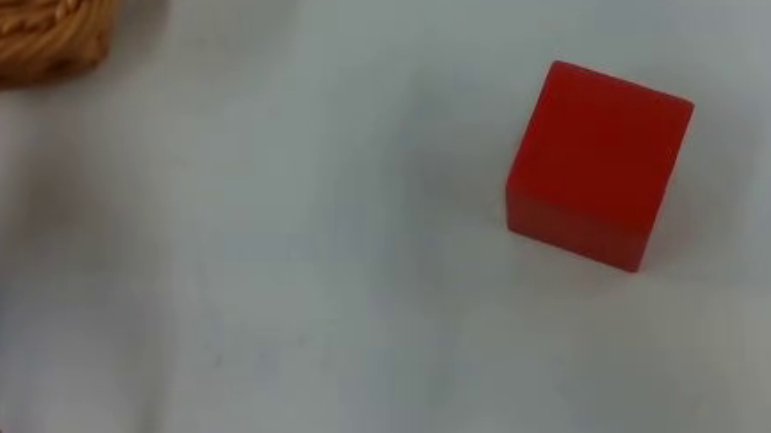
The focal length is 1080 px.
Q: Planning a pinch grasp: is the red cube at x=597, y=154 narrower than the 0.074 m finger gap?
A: yes
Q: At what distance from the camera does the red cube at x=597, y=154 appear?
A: 34.5 cm
